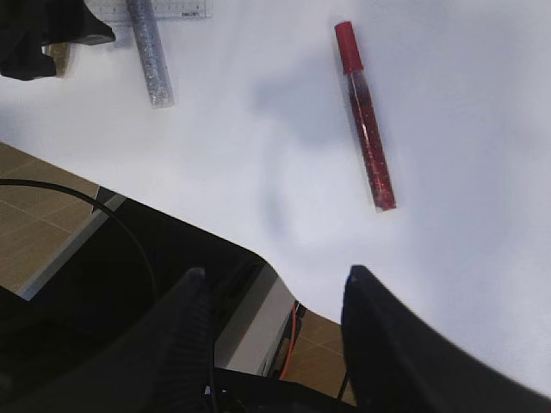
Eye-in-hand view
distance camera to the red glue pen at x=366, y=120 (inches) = 11.3
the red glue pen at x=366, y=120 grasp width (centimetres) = 1.4
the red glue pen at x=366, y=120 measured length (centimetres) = 12.9
